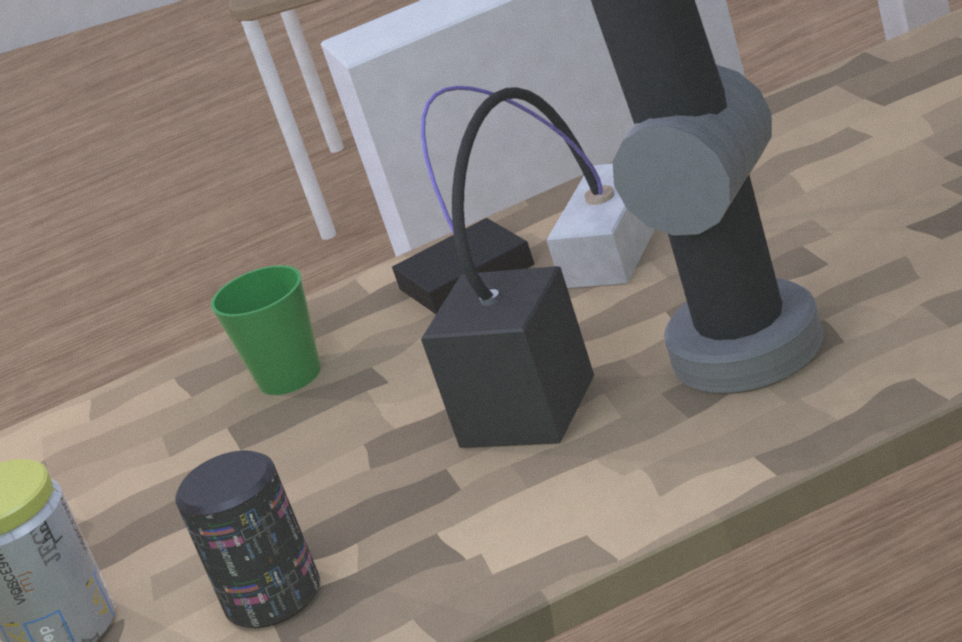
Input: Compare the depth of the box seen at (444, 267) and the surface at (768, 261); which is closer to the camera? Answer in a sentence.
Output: Depth-wise, of the box seen at (444, 267) and the surface at (768, 261), the nearer is the surface at (768, 261).
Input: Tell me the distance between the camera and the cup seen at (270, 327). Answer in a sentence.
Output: Along the camera's viewing axis, the cup seen at (270, 327) is 175cm out.
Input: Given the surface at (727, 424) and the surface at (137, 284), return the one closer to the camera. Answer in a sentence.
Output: Weighing the surface at (727, 424) against the surface at (137, 284) for camera distance, the nearer is the surface at (727, 424).
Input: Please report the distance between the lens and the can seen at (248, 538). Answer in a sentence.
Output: The depth of the can seen at (248, 538) is 146cm.
